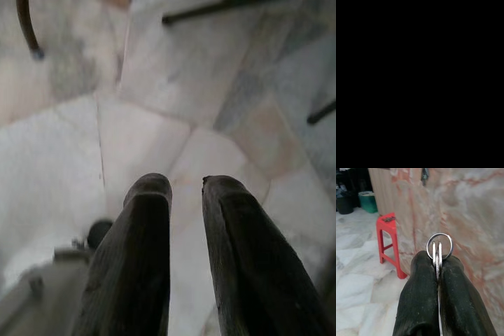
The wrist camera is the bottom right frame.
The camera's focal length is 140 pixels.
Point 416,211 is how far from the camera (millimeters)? 576 millimeters
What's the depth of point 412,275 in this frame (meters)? 0.073 meters
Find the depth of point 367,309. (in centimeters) 91.6 centimeters
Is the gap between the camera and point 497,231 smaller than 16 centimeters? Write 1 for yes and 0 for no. 0
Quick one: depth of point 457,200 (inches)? 16.7 inches
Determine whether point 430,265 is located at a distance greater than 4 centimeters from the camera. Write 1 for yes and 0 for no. 1
